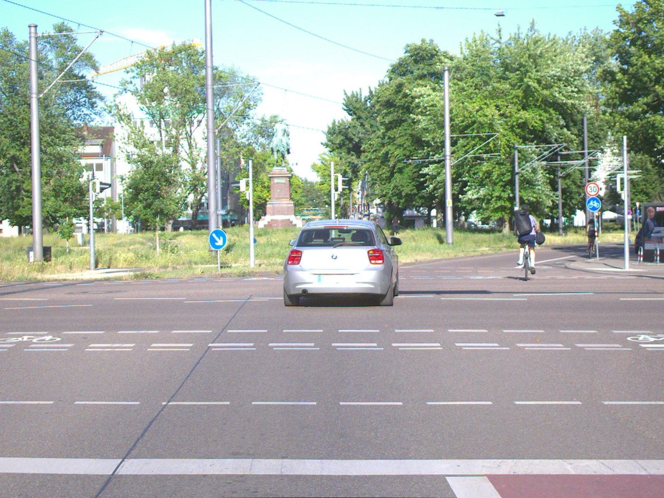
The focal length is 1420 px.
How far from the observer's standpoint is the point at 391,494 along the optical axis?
25.9ft

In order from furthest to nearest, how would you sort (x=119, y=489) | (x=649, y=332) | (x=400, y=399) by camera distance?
(x=649, y=332) → (x=400, y=399) → (x=119, y=489)

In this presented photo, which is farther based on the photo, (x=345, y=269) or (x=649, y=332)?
(x=345, y=269)

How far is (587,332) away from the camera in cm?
1788

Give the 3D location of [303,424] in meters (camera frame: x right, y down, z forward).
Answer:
(-0.21, 1.28, 10.41)

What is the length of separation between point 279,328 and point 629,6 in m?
48.6

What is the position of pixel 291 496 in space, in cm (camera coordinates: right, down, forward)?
(-22, 135, 782)

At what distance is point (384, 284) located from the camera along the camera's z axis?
21888 mm

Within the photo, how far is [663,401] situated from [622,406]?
438mm

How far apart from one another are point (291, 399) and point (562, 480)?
12.5 ft

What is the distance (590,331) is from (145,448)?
961 cm

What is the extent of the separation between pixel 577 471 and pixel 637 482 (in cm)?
43

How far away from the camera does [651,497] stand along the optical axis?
7863mm

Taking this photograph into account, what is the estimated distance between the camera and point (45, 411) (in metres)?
10.9

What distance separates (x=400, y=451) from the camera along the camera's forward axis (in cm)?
918

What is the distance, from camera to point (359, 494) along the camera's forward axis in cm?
787

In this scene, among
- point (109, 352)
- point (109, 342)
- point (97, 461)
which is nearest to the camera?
point (97, 461)

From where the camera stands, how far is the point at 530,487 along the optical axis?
8129mm

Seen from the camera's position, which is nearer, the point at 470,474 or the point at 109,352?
the point at 470,474

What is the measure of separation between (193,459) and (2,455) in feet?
4.05

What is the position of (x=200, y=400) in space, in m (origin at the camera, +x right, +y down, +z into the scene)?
(-1.08, 1.24, 11.70)

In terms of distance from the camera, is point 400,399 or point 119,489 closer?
point 119,489

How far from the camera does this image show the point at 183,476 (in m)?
8.37
